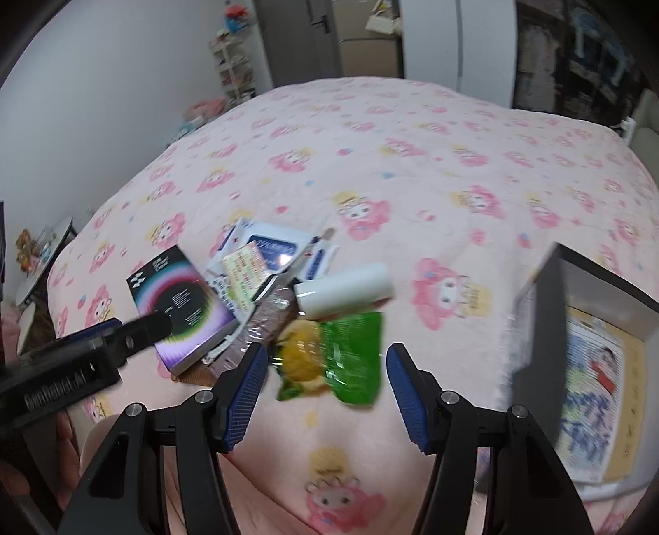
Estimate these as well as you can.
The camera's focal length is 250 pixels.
1. Please, the length of the white roll? Tell me briefly.
About 3.9 inches.
2. Tell me the width of the white roll in the real world. Tell me briefly.
Maybe 1.5 inches.
3. How far off is the white roll from whoever took this picture? Tell me briefly.
Depth: 10.1 inches.
